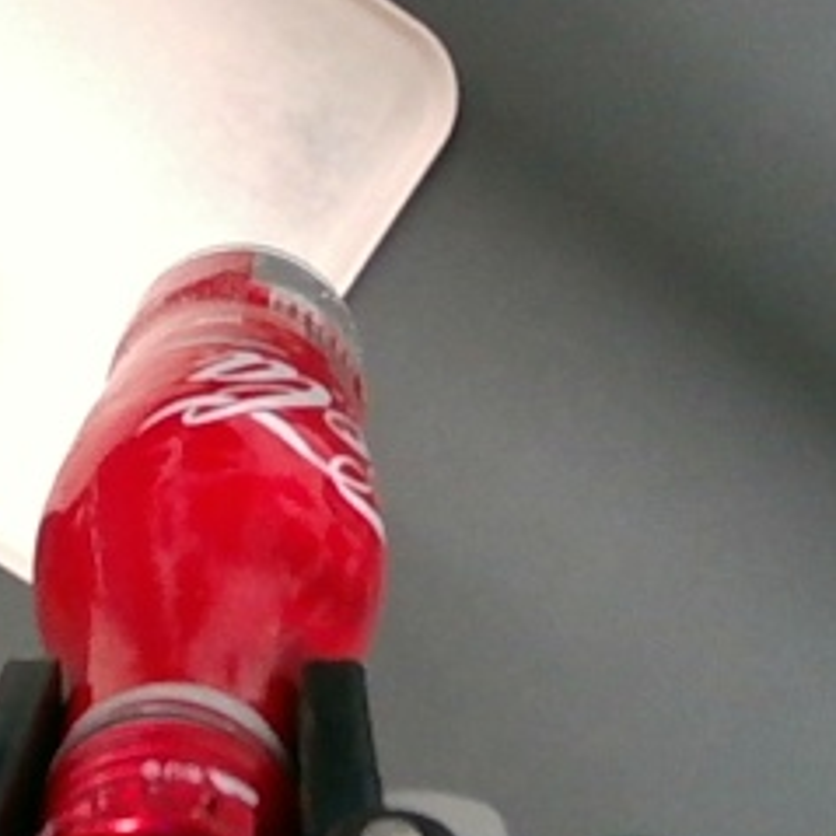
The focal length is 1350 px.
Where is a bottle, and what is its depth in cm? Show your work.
Location: (208, 561)
Opposite edges: (48, 646), (362, 655)
Size in the image = sqrt((362 - 48)**2 + (655 - 646)**2) = 314 px
Real size ~ 3.8 cm
Distance from the camera = focal length * real size / size in the image = 1350 * 3.8 / 314 = 16.3 cm
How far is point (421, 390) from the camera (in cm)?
55.6
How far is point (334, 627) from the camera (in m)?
0.159
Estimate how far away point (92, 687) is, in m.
0.143
